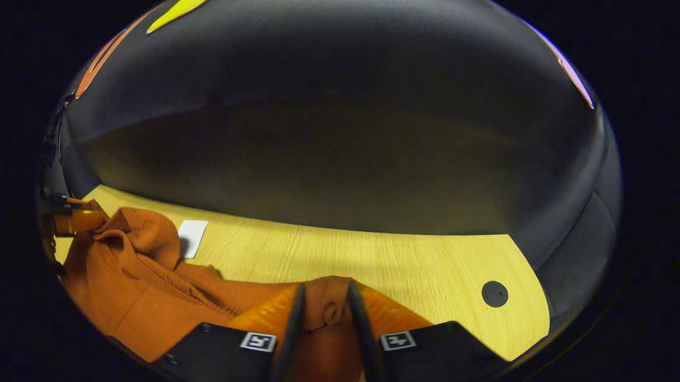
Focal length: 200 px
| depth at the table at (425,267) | 22.6 cm |
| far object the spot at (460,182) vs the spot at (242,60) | The spot at (460,182) |
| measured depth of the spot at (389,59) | 12.2 cm |
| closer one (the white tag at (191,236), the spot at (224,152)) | The spot at (224,152) |
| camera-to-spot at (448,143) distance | 17.2 cm |
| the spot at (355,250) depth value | 24.5 cm |
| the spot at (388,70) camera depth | 12.9 cm |
